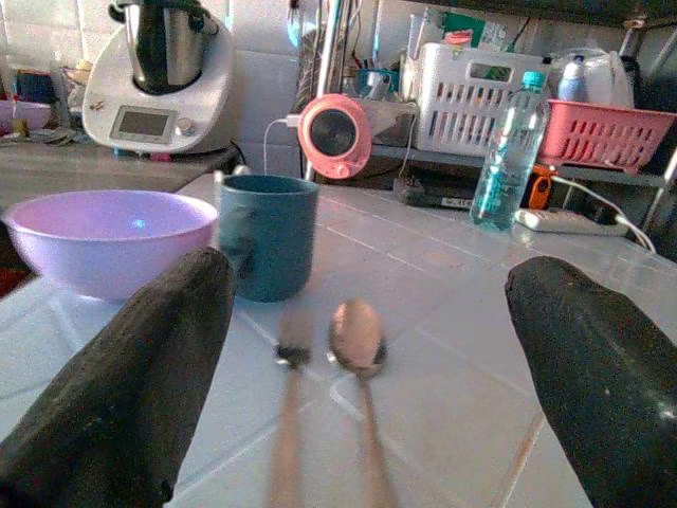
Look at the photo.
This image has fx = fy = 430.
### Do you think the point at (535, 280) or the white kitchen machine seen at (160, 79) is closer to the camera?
The point at (535, 280)

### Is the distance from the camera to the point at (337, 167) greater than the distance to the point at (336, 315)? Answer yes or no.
Yes

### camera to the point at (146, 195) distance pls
387mm

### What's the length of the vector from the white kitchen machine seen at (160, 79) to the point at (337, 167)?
400mm

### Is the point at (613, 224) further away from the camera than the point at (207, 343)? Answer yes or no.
Yes

